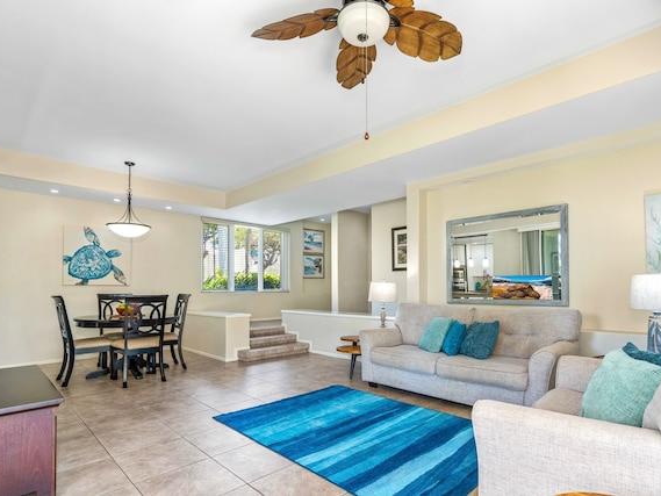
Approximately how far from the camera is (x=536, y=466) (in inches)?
58.0

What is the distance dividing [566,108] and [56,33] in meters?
3.45

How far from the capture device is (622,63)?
260cm

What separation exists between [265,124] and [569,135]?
2707 millimetres

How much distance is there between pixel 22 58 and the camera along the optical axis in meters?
2.62

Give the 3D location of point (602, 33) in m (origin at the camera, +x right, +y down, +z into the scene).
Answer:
(1.69, -1.34, 2.52)

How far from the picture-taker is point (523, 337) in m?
3.74

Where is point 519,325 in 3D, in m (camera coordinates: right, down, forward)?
(1.78, 0.73, 3.80)

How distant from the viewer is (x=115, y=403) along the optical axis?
3.71 metres

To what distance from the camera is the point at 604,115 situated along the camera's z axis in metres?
3.06

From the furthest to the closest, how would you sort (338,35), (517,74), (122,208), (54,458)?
(122,208) > (517,74) > (338,35) > (54,458)

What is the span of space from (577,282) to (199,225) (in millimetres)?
5783

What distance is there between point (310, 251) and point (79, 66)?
256 inches

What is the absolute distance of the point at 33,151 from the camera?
14.4 feet

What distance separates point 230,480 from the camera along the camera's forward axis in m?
2.30

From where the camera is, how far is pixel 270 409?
354 cm

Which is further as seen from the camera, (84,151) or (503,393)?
(84,151)

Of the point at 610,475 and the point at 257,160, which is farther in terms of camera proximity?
the point at 257,160

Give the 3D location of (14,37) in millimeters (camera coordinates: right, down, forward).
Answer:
(-1965, -1307, 2402)

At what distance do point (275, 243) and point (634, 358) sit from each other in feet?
23.1

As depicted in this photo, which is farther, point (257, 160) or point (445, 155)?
point (257, 160)

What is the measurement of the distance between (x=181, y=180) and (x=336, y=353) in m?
3.47

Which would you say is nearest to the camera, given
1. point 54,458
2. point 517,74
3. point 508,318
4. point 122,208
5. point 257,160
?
point 54,458
